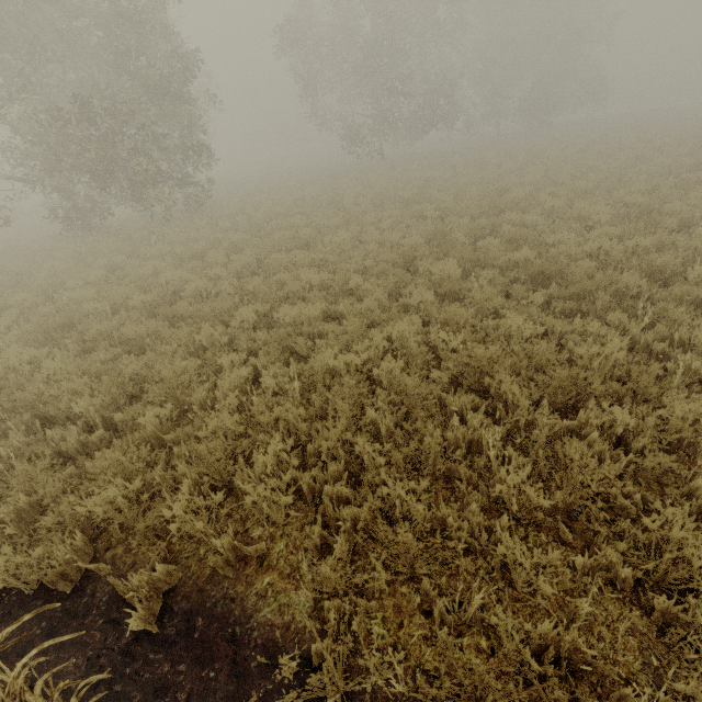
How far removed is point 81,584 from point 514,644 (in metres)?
3.92

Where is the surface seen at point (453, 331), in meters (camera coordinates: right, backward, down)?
(1.72, -5.90, -0.32)

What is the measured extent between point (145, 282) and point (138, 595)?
897cm

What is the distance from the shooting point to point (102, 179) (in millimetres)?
14773

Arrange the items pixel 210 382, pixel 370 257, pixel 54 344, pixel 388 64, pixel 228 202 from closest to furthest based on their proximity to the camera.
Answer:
pixel 210 382 → pixel 54 344 → pixel 370 257 → pixel 228 202 → pixel 388 64

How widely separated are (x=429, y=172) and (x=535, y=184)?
778 cm

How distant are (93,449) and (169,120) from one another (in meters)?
19.0

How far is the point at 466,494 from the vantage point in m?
3.71

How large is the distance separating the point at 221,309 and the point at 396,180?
690 inches

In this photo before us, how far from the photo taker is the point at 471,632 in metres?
2.73

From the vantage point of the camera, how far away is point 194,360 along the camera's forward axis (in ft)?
19.1

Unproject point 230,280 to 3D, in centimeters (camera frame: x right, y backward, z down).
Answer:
(-323, -944, -190)

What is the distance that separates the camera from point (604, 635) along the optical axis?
2611mm

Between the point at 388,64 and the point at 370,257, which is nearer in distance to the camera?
the point at 370,257

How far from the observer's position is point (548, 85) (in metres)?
32.2

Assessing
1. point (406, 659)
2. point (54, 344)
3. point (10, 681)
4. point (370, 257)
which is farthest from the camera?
point (370, 257)

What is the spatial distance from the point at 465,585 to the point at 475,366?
9.02 feet

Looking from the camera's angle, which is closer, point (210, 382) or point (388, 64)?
point (210, 382)

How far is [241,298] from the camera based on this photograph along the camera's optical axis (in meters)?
8.85

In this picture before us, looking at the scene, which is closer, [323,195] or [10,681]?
[10,681]

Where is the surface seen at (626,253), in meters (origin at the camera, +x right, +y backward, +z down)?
(5.55, -7.06, -1.95)

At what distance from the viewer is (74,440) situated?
4789 mm
